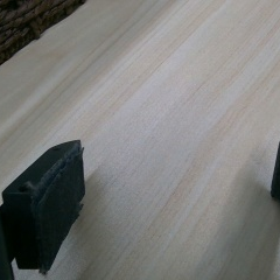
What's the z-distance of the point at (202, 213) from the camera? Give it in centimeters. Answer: 10.1 cm
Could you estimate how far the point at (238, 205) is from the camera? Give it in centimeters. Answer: 10.1 cm
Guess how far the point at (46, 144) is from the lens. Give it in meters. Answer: 0.120 m
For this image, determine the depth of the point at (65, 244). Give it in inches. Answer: 3.9 in
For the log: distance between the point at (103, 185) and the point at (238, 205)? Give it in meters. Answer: 0.057 m
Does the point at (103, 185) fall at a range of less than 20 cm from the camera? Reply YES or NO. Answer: YES
